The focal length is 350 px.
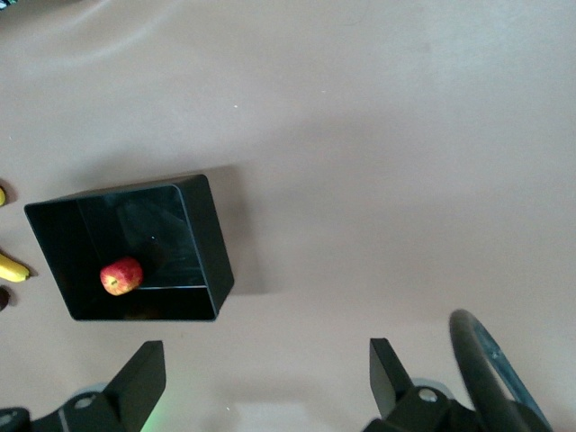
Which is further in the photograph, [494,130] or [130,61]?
[130,61]

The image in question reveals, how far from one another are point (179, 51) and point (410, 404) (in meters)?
0.591

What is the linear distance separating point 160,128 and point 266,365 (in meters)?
0.518

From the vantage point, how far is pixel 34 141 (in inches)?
27.28

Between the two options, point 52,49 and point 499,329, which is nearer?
point 499,329

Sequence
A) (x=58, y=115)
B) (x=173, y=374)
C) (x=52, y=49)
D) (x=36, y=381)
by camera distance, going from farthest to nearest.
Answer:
(x=36, y=381), (x=173, y=374), (x=58, y=115), (x=52, y=49)

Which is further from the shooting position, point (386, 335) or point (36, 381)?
point (36, 381)

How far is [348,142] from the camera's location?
529mm

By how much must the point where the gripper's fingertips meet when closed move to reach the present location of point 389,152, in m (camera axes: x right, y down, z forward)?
(0.158, -0.156, 0.354)

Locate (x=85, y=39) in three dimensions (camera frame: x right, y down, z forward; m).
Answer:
(-0.349, -0.303, 0.587)

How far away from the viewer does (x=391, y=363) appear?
0.407 feet

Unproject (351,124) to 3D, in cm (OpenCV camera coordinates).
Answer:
(9.1, -13.8, 51.9)

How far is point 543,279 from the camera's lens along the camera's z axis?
0.519 metres

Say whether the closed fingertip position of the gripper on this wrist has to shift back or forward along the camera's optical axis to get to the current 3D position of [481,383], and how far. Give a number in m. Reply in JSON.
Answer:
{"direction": "back", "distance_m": 0.065}

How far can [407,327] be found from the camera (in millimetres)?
610

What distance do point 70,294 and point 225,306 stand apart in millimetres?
301

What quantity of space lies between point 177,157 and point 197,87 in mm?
128

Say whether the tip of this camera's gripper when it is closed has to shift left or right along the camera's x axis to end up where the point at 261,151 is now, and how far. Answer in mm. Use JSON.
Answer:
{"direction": "left", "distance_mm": 37}

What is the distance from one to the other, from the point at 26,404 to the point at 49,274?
554 mm

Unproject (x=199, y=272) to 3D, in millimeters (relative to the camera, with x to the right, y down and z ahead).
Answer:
(-179, 108, 684)

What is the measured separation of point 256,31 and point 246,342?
57.9cm

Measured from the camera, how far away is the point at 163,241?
0.681 m

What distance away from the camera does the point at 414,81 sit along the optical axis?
1.563 feet

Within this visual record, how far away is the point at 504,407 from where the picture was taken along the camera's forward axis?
0.306 feet

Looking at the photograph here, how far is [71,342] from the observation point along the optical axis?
0.887 metres

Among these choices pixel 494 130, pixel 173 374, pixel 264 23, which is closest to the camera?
pixel 494 130

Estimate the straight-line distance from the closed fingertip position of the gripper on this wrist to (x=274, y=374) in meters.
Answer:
0.635
